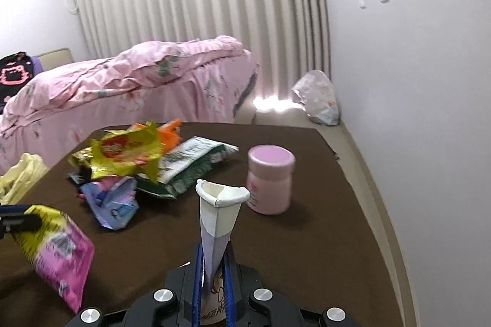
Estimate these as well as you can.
Q1. Grasp planning: width of the pink cup? Report lengths in inches. Number only.
A1. 2.0

Q2. Report the longest visible dimension of the pink cup. Report lengths in inches. Number only.
A2. 3.1

Q3. What's the camera depth reading for the pink cup? Report lengths in inches. Number only.
A3. 9.4

